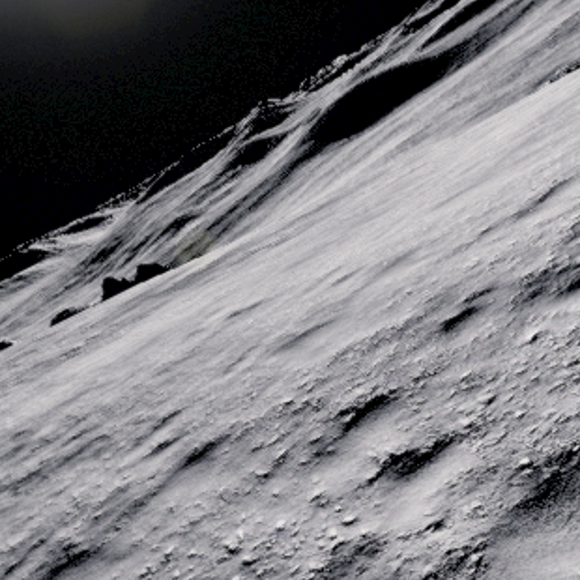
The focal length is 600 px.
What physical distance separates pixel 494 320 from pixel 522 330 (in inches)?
16.7

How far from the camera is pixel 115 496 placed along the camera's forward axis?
6.78 meters

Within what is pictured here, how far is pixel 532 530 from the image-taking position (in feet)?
9.87

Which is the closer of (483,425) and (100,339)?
(483,425)

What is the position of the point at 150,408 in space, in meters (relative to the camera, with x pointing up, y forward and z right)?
(-2.00, 9.57, -2.32)

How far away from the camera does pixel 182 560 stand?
4.69m

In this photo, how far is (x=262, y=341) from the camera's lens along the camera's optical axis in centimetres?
926

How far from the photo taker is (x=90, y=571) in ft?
17.8

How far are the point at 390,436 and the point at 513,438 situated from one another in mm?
1087

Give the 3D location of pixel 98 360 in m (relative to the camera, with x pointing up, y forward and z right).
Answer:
(-2.15, 17.31, -5.75)

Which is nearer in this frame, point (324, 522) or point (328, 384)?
point (324, 522)

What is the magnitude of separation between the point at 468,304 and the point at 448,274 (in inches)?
44.6

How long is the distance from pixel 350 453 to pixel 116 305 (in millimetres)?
25528

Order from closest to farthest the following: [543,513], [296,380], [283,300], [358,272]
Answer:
[543,513] → [296,380] → [358,272] → [283,300]

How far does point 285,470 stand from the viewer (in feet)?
16.7

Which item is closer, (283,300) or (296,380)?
(296,380)

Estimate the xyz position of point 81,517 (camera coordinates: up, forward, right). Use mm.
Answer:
(-2784, 6811, -2547)

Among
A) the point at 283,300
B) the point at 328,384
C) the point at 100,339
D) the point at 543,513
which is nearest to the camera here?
the point at 543,513

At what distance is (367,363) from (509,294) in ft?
4.76

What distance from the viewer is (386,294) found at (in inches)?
305

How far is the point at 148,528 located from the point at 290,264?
30.8 ft

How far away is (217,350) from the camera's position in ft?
34.4

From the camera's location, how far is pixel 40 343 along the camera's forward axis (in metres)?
30.8
